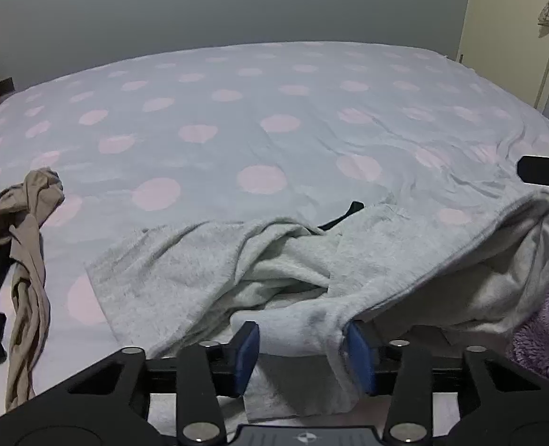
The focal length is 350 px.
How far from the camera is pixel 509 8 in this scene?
56.70 inches

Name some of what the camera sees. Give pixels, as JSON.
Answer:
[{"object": "small black scrap", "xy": [348, 213]}, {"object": "soft grey knit garment", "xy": [285, 270]}]

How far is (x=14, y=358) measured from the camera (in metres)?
0.26

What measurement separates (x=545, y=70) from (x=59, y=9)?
8.503 feet

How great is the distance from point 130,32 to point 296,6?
889 millimetres

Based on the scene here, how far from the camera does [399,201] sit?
446 mm

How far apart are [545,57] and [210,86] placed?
1.78 metres

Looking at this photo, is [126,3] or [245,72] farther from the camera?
[126,3]

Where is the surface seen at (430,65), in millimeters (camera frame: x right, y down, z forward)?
(503, -533, 1013)

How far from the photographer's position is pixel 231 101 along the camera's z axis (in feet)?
2.27

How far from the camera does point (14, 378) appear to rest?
0.809 feet

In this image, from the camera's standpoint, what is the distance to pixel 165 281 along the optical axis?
1.121 feet

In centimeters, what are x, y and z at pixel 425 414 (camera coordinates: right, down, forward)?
(3.1, 4.0, 6.1)

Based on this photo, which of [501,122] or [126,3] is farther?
[126,3]

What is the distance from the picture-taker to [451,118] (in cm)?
67.7

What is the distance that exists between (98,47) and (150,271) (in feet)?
5.78

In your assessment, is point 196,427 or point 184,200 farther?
point 184,200

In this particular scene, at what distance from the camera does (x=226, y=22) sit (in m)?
1.65
